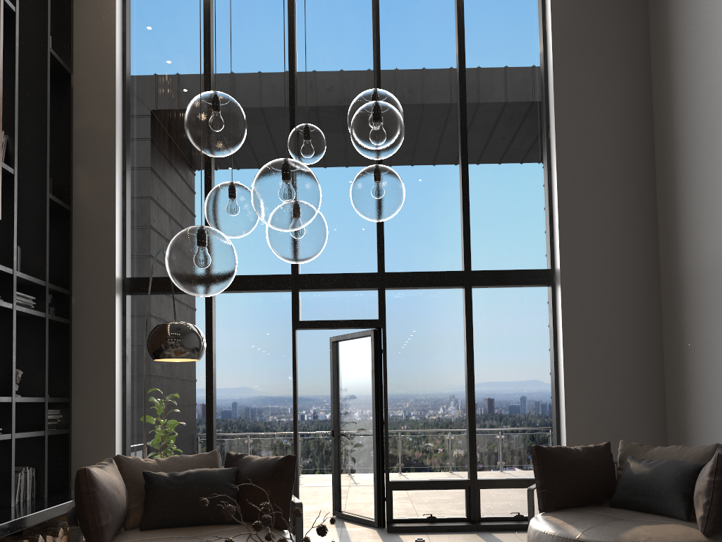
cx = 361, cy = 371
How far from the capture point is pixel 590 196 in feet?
19.6

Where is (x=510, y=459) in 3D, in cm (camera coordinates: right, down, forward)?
(148, 87, 611)

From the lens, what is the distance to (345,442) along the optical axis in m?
6.63

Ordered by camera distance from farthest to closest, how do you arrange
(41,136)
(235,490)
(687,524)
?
(41,136) → (687,524) → (235,490)

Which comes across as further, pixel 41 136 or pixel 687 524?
pixel 41 136

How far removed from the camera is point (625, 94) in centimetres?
602

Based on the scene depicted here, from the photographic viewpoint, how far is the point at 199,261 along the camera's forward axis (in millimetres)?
1981

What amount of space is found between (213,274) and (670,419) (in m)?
5.12

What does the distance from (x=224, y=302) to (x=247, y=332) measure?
0.38m

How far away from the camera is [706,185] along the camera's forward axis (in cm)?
511

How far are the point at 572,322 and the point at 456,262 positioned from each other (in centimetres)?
128

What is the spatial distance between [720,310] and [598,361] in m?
1.19

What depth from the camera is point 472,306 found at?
20.3ft

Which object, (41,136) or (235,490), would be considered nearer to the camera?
(235,490)

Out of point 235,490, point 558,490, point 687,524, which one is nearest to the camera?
point 235,490

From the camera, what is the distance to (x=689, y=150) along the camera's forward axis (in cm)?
536

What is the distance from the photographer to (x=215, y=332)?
620cm

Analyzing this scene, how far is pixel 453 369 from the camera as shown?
6161 millimetres

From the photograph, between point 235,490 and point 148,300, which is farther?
point 148,300

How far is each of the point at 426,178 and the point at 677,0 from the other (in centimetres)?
265

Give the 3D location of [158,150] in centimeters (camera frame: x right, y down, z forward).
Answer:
(-206, -225, 629)

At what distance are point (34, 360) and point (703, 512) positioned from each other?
5322 mm

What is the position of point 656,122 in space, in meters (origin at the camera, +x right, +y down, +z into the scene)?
(2.84, -2.40, 5.94)
